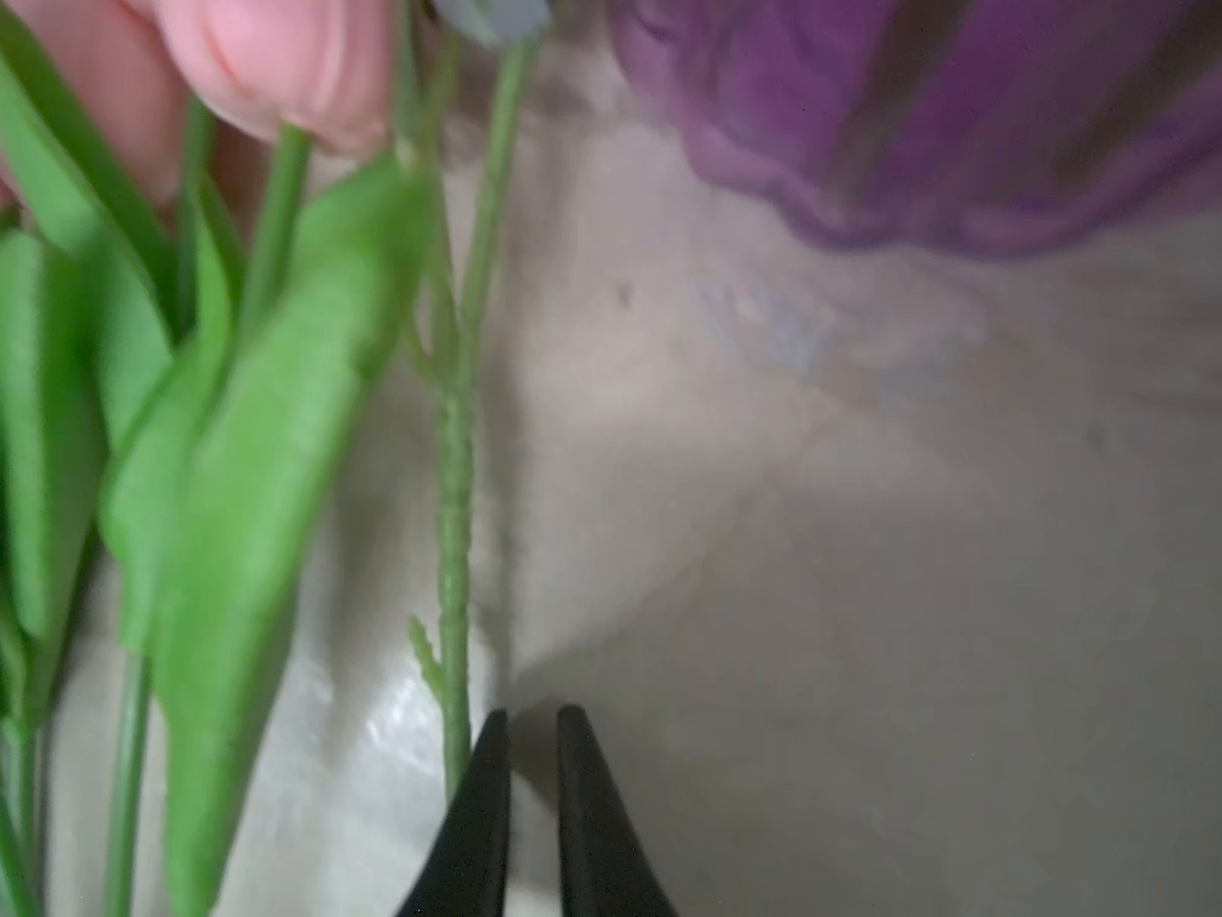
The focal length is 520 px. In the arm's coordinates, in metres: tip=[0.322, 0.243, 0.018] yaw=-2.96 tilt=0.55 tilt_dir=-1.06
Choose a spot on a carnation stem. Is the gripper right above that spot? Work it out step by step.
Carnation stem: pixel (454, 555)
Where the gripper would land: (545, 731)
Error right in the picture ~ -0.016 m
Error up in the picture ~ 0.033 m
Picture right, in the arm's axes = (cos(yaw), sin(yaw)) = (cos(-2.96), sin(-2.96)) = (-0.984, -0.181)
Picture up, in the arm's axes = (-sin(yaw), cos(yaw)) = (0.181, -0.984)
Move = error right * picture right + error up * picture up = -0.016 * (-0.984, -0.181) + 0.033 * (0.181, -0.984) = (0.022, -0.030) m
Goal = tip + move = (0.322, 0.243) + (0.022, -0.030) = (0.344, 0.213) m
Length of the move = sqrt(0.022**2 + (-0.030)**2) = 0.037 m
Lined up (within 0.02 m)? 0.037 >= 0.02, so no
